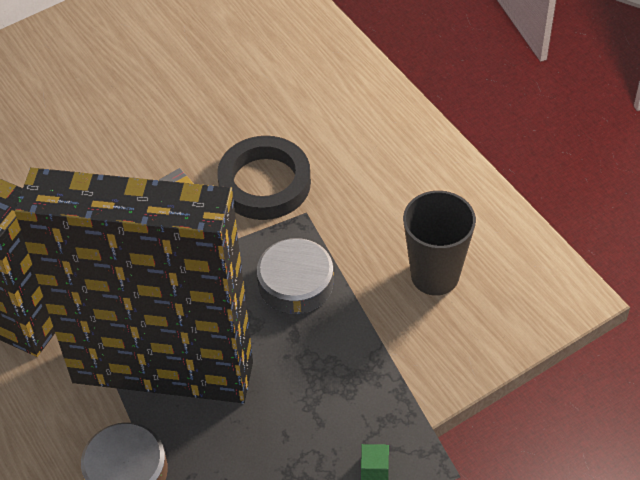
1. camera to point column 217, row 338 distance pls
1.35 m
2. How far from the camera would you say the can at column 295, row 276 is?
1.50 m
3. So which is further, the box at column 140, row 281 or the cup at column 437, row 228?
The cup
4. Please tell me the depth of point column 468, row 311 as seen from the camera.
1.51 m
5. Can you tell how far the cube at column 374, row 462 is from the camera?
1.37 m
